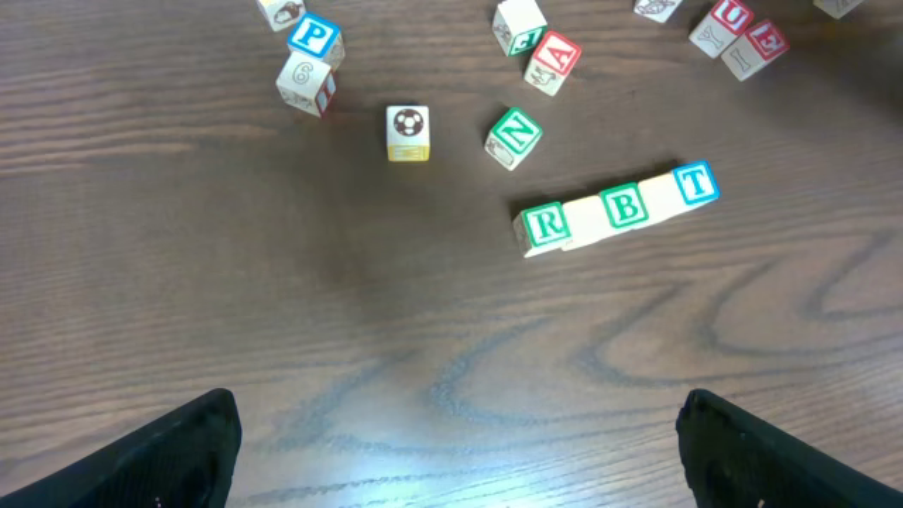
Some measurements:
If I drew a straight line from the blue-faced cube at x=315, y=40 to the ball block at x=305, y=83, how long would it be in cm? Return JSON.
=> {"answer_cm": 3.5}
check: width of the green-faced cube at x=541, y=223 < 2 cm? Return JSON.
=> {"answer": false}
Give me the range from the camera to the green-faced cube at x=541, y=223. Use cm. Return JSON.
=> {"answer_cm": 32.1}
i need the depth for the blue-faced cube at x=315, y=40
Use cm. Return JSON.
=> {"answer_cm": 32.9}
